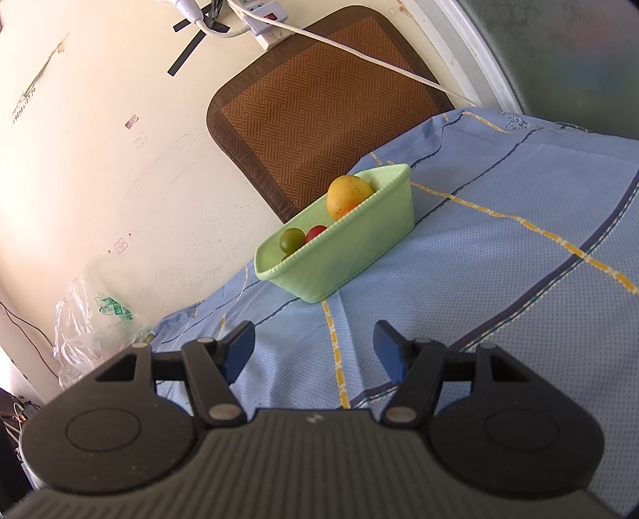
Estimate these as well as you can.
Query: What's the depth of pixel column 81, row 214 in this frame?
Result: Roughly 51.0 cm
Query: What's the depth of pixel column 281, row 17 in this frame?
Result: Roughly 35.5 cm
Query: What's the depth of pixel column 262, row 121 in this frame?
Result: Roughly 44.9 cm
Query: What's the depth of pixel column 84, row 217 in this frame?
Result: Roughly 51.4 cm
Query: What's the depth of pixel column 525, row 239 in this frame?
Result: Roughly 15.0 cm
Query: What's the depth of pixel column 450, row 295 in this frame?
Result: Roughly 16.4 cm
